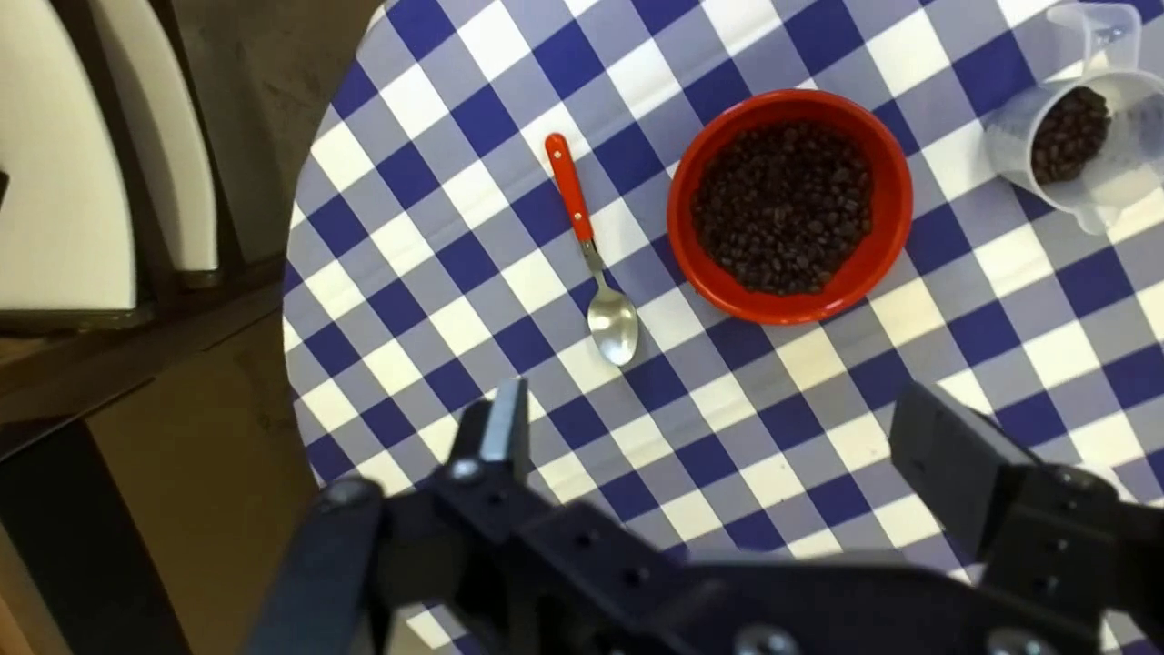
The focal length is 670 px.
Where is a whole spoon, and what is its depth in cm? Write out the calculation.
Position in the image: (582, 228)
Opposite edges: (550, 133), (627, 362)
Span in the image = sqrt((627 - 550)^2 + (362 - 133)^2) = 242 px
Real span ≈ 19.8 cm
Distance from the camera = focal length * real span / span in the image = 670 * 19.8 / 242 = 54.8 cm
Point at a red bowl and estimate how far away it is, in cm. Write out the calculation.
Position in the image: (792, 311)
Opposite edges: (667, 207), (912, 207)
Span in the image = 912 - 667 = 245 px
Real span ≈ 16.2 cm
Distance from the camera = focal length * real span / span in the image = 670 * 16.2 / 245 = 44.3 cm
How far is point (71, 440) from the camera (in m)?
0.891
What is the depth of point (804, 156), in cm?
48.0
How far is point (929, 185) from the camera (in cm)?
48.8
